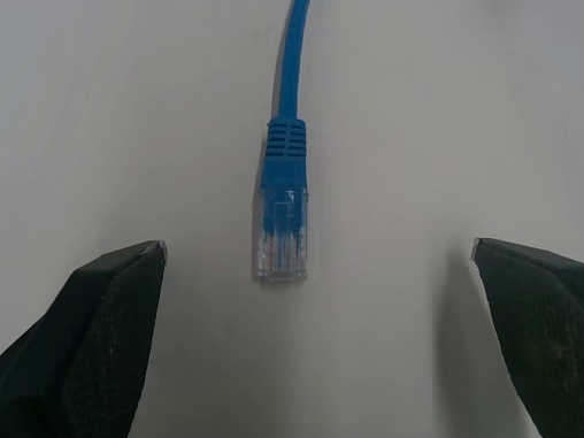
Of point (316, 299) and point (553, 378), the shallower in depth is point (553, 378).
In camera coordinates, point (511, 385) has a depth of 10 cm.
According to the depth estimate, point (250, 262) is 11 cm from the camera.
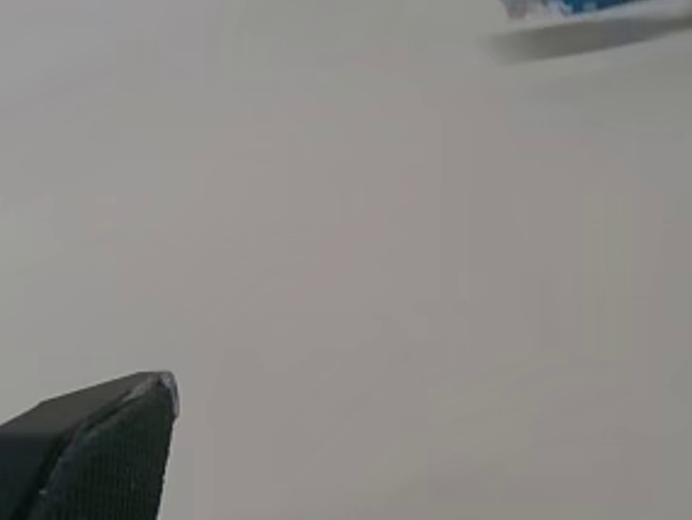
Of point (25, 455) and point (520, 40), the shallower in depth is point (25, 455).
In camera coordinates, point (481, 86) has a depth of 22 cm.
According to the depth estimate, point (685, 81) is 21 cm from the camera.
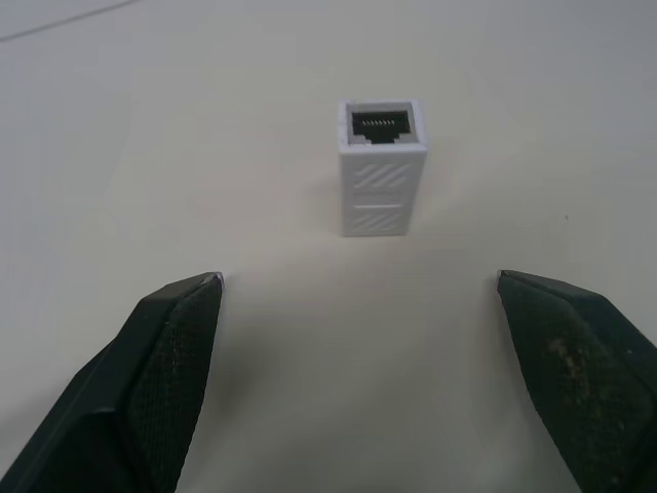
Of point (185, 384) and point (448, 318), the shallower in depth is point (185, 384).
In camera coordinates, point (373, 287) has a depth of 11 cm.
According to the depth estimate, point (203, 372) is 8 cm from the camera.
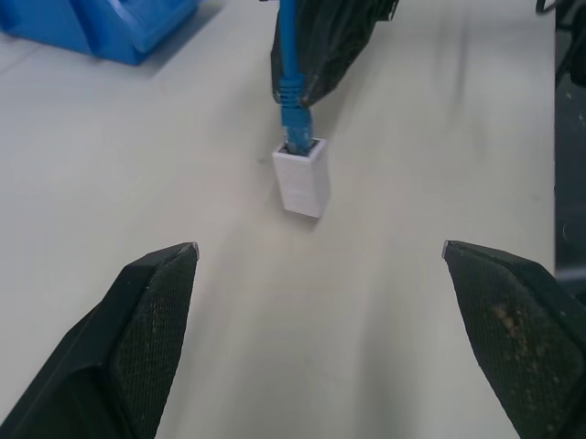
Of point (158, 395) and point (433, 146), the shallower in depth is point (158, 395).
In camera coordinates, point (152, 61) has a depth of 29 cm.
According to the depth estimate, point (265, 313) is 17 cm from the camera.
